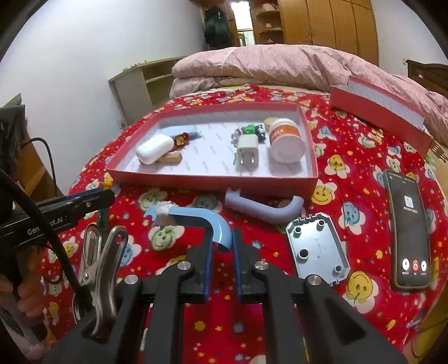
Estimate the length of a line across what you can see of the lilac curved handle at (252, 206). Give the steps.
Physical size ≈ 7.3 cm
Edges: (224, 204), (301, 212)
Size in the image = √((301 − 224)² + (212 − 204)²) = 77 px
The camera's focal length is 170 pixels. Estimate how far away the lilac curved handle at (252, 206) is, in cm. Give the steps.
Depth = focal length × physical size ÷ size in the image = 170 × 7.3 ÷ 77 = 16.1 cm
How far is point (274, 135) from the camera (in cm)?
18.2
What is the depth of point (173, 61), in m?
1.350
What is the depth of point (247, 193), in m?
0.172
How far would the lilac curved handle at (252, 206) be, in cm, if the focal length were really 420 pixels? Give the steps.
Depth = focal length × physical size ÷ size in the image = 420 × 7.3 ÷ 77 = 39.8 cm
